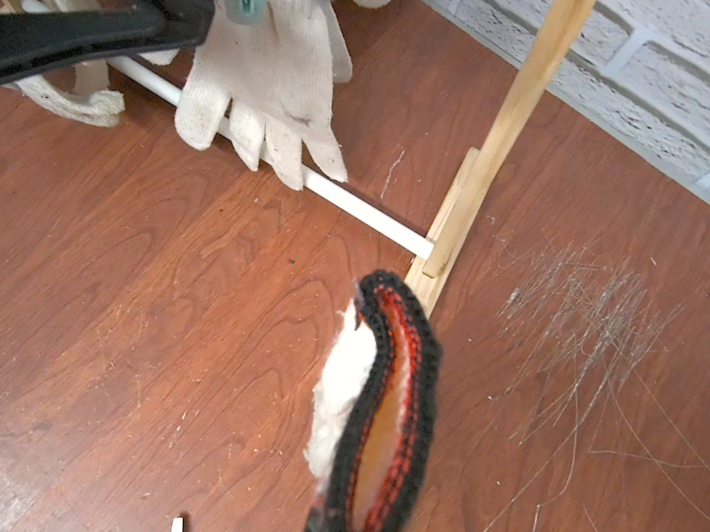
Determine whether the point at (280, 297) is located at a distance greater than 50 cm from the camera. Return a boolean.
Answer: false
